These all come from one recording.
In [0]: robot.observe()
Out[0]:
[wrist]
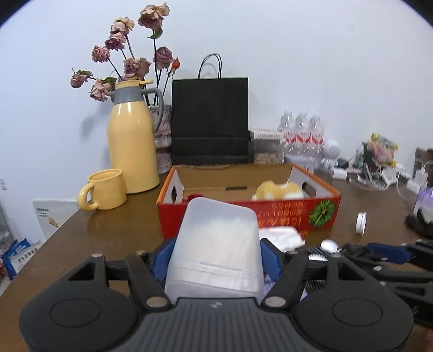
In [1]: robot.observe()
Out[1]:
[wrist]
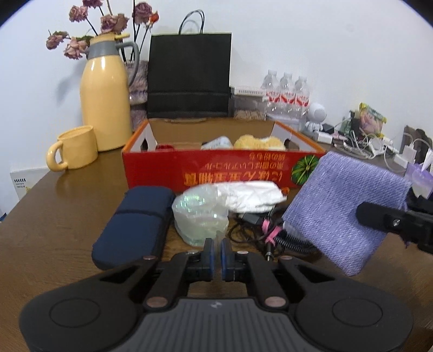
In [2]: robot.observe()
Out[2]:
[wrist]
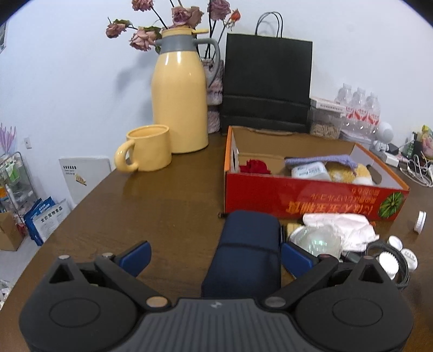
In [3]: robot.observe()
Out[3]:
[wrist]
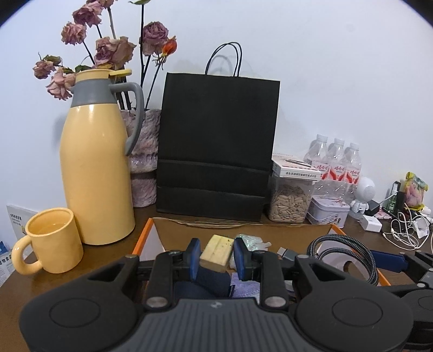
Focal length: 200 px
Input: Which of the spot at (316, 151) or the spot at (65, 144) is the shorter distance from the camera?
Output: spot at (65, 144)
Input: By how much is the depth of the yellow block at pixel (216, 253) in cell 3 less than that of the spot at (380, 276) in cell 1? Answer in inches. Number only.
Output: 1
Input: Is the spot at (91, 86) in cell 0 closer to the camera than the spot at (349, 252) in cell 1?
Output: no
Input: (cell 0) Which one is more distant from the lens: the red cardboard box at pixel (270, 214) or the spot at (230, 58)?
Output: spot at (230, 58)
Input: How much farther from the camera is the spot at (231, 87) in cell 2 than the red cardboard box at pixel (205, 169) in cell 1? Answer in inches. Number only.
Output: 10
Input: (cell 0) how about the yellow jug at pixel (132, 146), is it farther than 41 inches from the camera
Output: no
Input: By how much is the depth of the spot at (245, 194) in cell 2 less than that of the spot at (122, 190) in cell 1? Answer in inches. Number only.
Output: 2
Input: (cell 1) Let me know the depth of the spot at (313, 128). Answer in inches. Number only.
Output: 27
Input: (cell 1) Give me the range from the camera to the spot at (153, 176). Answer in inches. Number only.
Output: 11
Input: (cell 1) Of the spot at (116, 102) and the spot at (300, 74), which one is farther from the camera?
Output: spot at (300, 74)
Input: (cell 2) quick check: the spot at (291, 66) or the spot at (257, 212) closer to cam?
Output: spot at (257, 212)
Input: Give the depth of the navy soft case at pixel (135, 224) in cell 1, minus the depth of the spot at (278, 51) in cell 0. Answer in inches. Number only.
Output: -16
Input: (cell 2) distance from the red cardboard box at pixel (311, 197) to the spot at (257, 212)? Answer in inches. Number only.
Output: 3
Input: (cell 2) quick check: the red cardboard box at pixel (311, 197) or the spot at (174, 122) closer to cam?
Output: red cardboard box at pixel (311, 197)
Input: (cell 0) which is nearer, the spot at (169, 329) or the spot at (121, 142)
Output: spot at (169, 329)
